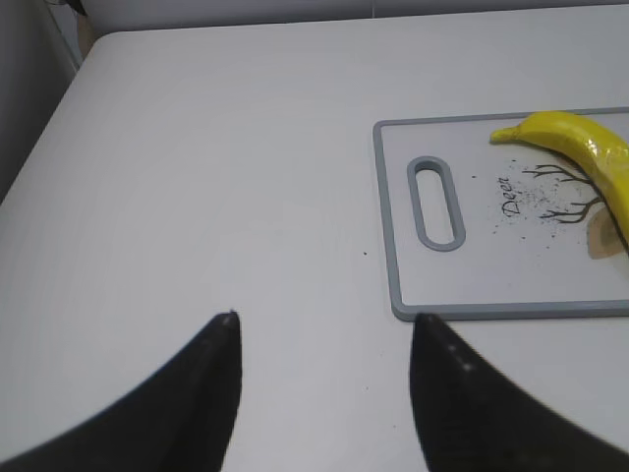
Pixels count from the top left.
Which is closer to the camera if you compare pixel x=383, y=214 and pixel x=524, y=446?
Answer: pixel x=524, y=446
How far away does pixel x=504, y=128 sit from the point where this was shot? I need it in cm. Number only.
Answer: 49.2
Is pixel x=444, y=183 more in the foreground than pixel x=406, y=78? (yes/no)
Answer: Yes.
